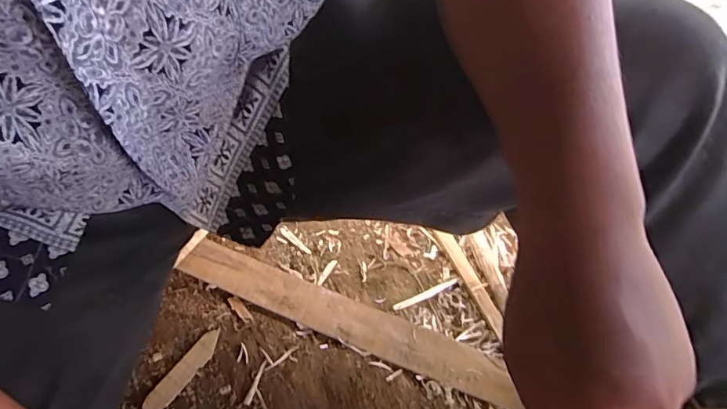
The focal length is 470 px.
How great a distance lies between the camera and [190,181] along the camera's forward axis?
288 mm

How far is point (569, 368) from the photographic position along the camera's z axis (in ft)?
0.772

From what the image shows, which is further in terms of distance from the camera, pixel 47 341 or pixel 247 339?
pixel 247 339

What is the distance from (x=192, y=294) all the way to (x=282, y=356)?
131 millimetres

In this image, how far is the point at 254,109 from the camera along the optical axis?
1.119 feet

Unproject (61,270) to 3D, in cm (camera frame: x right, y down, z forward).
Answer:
(-19.5, 4.2, 27.9)

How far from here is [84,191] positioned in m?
0.242

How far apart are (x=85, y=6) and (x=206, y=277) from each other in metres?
0.415

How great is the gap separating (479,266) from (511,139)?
15.53 inches

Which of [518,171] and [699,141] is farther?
[699,141]

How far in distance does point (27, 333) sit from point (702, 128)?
0.438 metres

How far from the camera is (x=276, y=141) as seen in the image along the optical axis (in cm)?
34.7

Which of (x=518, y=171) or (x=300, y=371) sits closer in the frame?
(x=518, y=171)

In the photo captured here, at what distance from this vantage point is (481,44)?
0.300 m

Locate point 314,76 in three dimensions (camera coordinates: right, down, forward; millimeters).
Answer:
(-39, -96, 366)

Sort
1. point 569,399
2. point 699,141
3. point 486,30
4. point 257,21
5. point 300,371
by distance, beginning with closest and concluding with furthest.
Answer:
point 569,399
point 257,21
point 486,30
point 699,141
point 300,371

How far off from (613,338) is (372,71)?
229 mm

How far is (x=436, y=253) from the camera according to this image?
2.161 ft

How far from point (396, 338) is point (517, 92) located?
0.344m

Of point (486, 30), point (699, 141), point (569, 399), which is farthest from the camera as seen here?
point (699, 141)

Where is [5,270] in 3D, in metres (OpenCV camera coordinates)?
(-0.215, 0.039, 0.255)

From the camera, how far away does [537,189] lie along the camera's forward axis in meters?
0.270

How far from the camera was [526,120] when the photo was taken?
0.282 m
